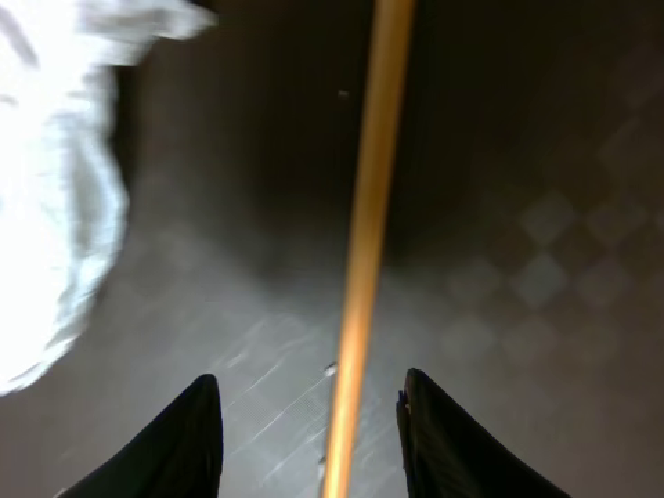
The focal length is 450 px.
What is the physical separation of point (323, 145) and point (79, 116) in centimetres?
5.9

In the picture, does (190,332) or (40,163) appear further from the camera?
(190,332)

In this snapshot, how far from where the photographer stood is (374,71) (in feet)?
0.37

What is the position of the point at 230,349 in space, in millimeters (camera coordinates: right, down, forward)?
(-30, 30, 131)

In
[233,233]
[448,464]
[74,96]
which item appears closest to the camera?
[448,464]

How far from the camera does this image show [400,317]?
0.13 m

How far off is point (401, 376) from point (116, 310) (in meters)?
0.09

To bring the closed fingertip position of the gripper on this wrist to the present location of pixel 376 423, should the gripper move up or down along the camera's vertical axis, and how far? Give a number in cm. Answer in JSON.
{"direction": "down", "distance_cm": 1.9}

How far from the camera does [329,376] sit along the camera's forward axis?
5.24 inches

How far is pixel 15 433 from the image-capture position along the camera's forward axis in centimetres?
13.8

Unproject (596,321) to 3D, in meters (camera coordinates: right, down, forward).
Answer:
(0.074, 0.020, 0.130)

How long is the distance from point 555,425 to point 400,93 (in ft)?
0.35

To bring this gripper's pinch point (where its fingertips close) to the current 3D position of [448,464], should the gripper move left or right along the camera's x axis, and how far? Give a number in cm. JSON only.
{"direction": "right", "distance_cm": 2.3}

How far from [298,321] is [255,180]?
4.2 centimetres

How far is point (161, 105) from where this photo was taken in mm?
114

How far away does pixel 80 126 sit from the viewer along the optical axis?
0.10m

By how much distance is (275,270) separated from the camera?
0.12 metres

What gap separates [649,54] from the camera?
0.372 feet

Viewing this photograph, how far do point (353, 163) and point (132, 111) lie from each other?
0.06m

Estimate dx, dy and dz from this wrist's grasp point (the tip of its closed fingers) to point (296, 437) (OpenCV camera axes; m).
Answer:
(-0.005, 0.024, 0.044)

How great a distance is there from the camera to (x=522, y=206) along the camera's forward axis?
0.12 meters

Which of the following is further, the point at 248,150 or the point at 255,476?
the point at 255,476

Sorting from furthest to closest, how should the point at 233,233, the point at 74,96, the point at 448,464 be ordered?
the point at 233,233 → the point at 74,96 → the point at 448,464

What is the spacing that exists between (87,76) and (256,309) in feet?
0.24

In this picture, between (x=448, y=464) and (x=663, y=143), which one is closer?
(x=448, y=464)

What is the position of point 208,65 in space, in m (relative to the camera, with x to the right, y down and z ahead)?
(-0.032, -0.047, 0.112)

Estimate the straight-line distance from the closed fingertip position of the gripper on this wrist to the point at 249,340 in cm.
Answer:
4.1
